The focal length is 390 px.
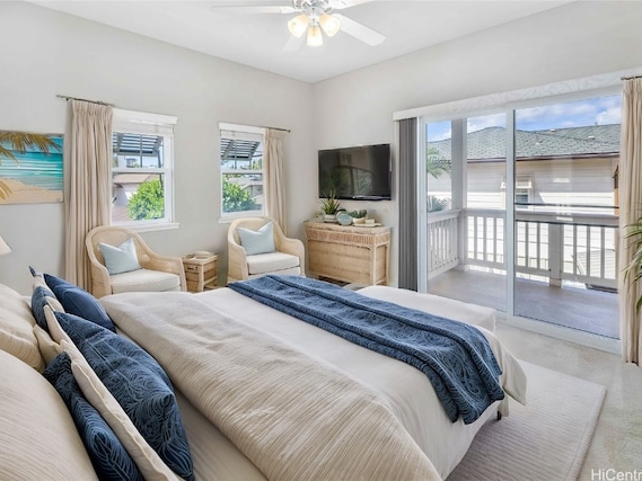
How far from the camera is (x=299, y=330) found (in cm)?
195

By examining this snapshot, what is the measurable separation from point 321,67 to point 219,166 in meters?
1.81

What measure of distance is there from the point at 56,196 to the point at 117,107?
41.6 inches

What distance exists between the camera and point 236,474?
1064mm

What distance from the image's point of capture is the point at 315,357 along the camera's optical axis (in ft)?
5.01

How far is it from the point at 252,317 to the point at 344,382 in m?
0.95

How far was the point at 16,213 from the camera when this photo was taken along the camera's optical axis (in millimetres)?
3374

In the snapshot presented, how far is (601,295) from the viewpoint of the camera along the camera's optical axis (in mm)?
3486

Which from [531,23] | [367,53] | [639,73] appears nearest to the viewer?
[639,73]

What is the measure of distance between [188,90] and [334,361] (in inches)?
153

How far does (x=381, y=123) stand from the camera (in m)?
4.90

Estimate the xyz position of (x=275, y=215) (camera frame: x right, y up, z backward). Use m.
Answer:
(-0.61, 0.33, -5.26)

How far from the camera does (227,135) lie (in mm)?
4833

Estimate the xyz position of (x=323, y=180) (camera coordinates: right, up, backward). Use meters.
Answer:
(0.03, 0.85, -5.58)

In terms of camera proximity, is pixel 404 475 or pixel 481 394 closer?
pixel 404 475

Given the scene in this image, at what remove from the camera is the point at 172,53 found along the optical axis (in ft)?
14.0

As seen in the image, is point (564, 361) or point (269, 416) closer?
point (269, 416)

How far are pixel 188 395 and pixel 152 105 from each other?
3680 millimetres

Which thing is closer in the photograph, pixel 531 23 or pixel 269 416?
pixel 269 416

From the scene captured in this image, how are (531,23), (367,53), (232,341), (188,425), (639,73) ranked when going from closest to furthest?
(188,425)
(232,341)
(639,73)
(531,23)
(367,53)

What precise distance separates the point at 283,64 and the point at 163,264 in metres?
2.84

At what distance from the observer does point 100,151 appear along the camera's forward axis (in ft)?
12.4

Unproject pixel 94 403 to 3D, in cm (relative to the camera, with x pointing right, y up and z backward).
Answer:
(-56, -40, -97)
